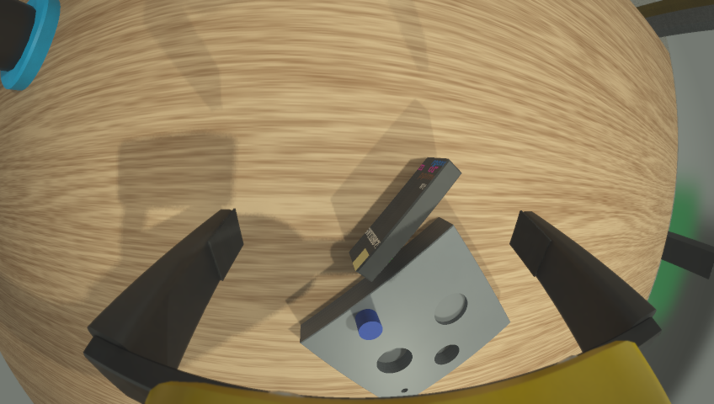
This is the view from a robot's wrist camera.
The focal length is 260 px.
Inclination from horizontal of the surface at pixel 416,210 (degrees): 1 degree
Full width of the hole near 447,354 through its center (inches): 0.7 in
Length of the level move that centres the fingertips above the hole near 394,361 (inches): 4.0 in
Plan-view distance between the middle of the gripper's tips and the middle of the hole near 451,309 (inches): 3.3 in
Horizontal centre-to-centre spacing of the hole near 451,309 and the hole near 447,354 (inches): 1.6 in
